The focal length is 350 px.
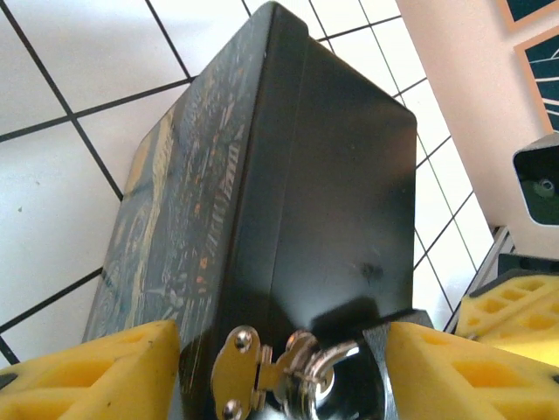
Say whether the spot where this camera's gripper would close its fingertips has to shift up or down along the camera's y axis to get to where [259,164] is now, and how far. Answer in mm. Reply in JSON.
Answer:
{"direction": "up", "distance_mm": 48}

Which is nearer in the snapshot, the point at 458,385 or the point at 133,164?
the point at 458,385

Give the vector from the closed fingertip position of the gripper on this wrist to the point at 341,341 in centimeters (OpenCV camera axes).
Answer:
(1.7, 0.4, 0.9)

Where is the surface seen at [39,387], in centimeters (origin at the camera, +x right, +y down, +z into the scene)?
(-4.2, 3.1, 6.1)

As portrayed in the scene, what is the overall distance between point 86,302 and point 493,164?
63.3cm

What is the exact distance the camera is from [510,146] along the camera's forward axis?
0.562 meters

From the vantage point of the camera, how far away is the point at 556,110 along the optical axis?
50.3 centimetres

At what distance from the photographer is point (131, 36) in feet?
0.878

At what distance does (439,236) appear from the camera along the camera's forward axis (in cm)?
48.7

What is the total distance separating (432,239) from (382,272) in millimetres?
387

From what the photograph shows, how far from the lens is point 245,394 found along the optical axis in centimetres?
8.6

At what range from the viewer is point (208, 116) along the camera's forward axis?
135 millimetres

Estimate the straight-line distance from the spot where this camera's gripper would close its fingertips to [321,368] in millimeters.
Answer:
14

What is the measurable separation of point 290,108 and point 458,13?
565 millimetres

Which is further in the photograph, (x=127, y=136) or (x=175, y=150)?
(x=127, y=136)

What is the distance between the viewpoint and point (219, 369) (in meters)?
0.083

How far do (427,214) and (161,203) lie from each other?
1.349 ft

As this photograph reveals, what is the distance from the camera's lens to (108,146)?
0.806 feet

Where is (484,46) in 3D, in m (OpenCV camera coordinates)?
(0.316, -0.252, 0.523)

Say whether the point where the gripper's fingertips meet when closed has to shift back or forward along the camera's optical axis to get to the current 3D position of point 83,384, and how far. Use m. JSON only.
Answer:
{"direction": "back", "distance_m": 0.023}

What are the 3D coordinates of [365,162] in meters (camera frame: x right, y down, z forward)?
(0.033, -0.019, 0.129)

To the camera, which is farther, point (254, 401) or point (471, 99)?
point (471, 99)

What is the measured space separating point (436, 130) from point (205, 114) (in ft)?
1.582

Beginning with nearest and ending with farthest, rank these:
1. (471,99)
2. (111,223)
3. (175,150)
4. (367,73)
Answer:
1. (175,150)
2. (111,223)
3. (367,73)
4. (471,99)

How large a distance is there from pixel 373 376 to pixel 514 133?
0.596 meters

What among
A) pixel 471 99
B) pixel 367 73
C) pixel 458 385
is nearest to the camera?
pixel 458 385

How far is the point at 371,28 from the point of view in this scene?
0.467 metres
